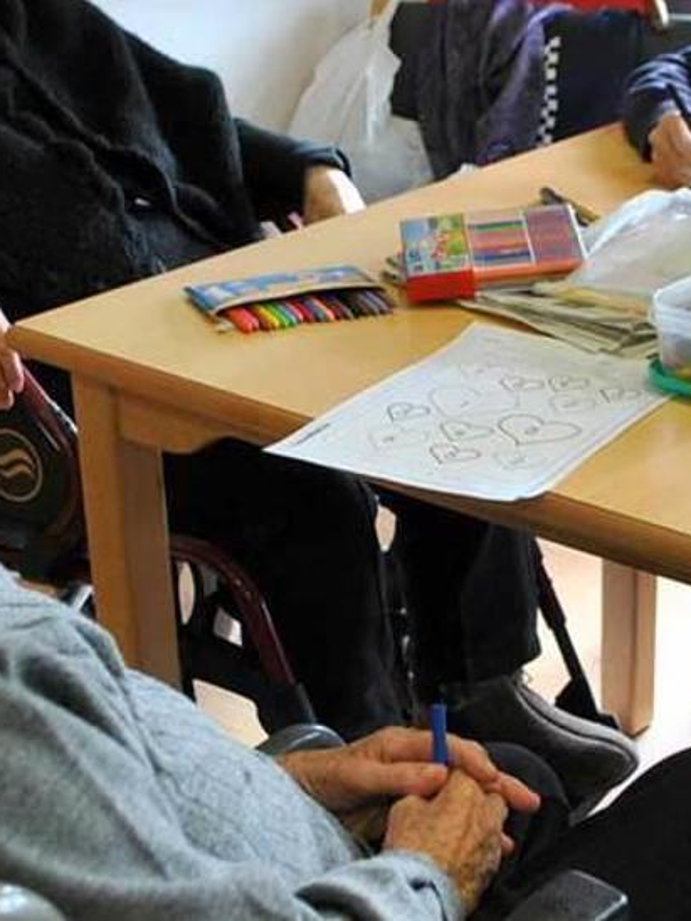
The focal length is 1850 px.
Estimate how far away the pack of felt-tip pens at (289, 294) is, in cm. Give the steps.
Edge pixels: (199, 312), (386, 286)
Real size ~ 16.7 cm
Apparent size = sqrt((386 - 199)**2 + (312 - 286)**2) = 189 px
Distance = focal length * real size / apparent size = 1850 * 16.7 / 189 = 163.5 cm
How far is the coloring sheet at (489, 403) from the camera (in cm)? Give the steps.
Edge pixels: (265, 450), (666, 398)
Real size ~ 30.5 cm
Apparent size = sqrt((666 - 265)**2 + (450 - 398)**2) = 404 px
Distance = focal length * real size / apparent size = 1850 * 30.5 / 404 = 139.7 cm
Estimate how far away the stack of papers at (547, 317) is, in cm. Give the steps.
Edge pixels: (459, 302), (655, 344)
Real size ~ 17.2 cm
Apparent size = sqrt((655 - 459)**2 + (344 - 302)**2) = 200 px
Distance = focal length * real size / apparent size = 1850 * 17.2 / 200 = 159.1 cm
